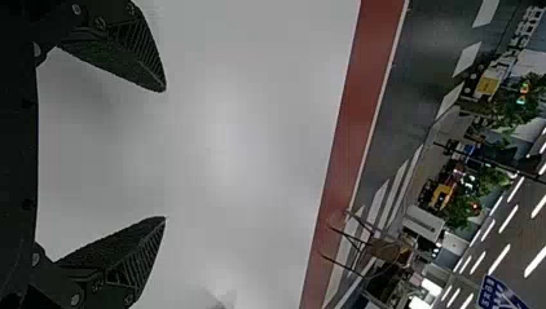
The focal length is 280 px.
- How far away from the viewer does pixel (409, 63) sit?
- Maybe 322.9 cm.
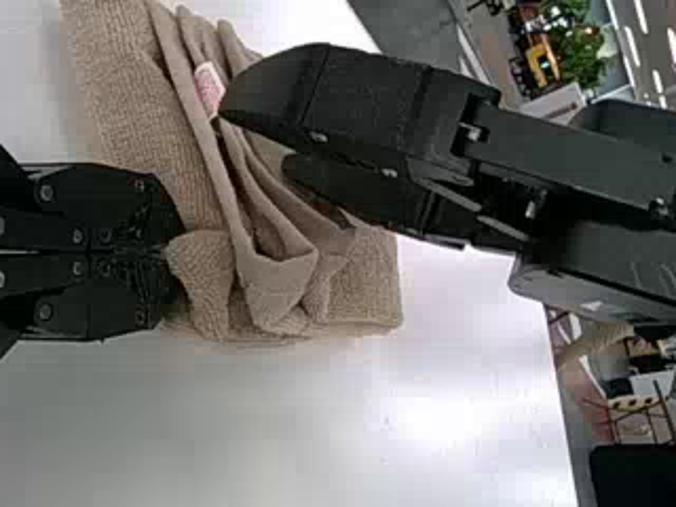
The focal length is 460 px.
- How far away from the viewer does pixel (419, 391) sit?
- Maybe 39.1 cm.
